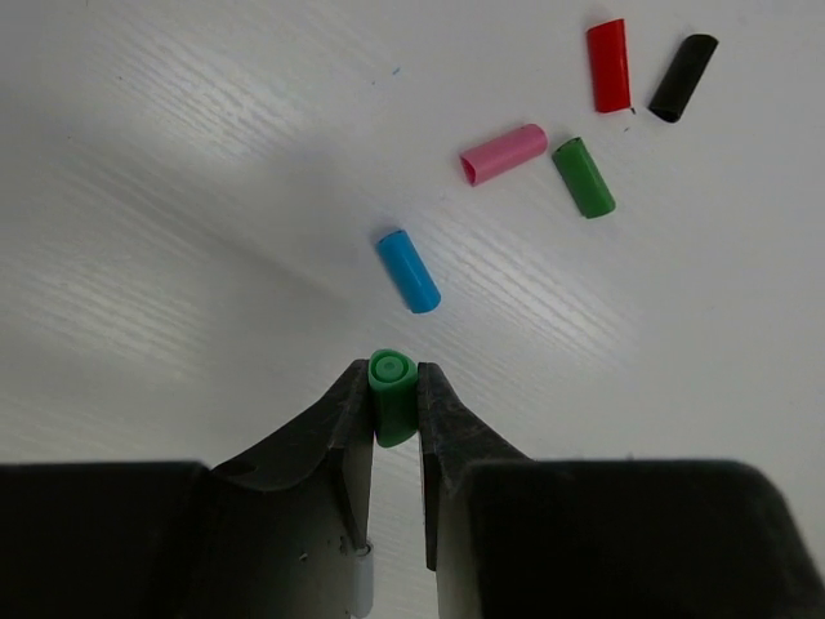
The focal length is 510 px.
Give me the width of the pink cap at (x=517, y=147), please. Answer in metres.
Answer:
Approximately 0.011 m
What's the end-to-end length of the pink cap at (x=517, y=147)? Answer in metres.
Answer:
Approximately 0.031 m
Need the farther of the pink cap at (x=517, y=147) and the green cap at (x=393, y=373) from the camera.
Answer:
The pink cap
